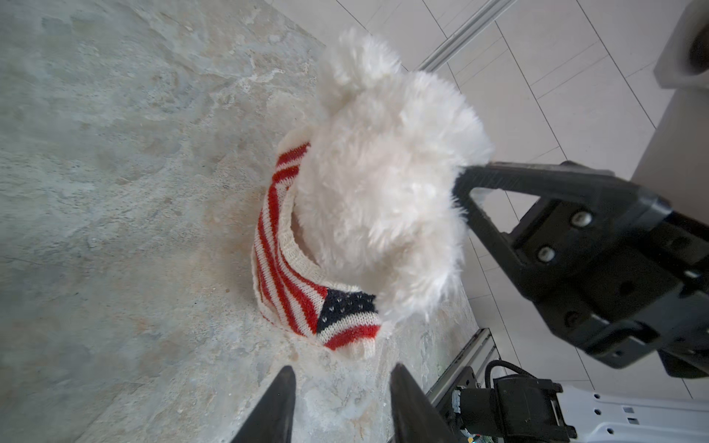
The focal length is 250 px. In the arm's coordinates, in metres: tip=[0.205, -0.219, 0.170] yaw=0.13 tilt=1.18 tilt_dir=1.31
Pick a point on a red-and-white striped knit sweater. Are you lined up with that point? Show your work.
Red-and-white striped knit sweater: pixel (301, 288)
Spot straight below the gripper: (195, 392)
Offset right in the image: about 0.007 m
Offset up in the image: about 0.046 m
Image right, in the arm's axes = (cos(yaw), sin(yaw)) = (cos(0.13), sin(0.13)) = (0.992, 0.130)
Image up, in the arm's axes = (-sin(yaw), cos(yaw)) = (-0.130, 0.992)
Move = offset right * image right + offset up * image up = 0.007 * (0.992, 0.130) + 0.046 * (-0.130, 0.992) = (0.001, 0.047) m
New position = tip + move = (0.205, -0.219) + (0.001, 0.047) = (0.206, -0.172) m
Length of the move = sqrt(0.001^2 + 0.047^2) = 0.047 m
Lined up (within 0.02 m)? 0.047 >= 0.02, so no
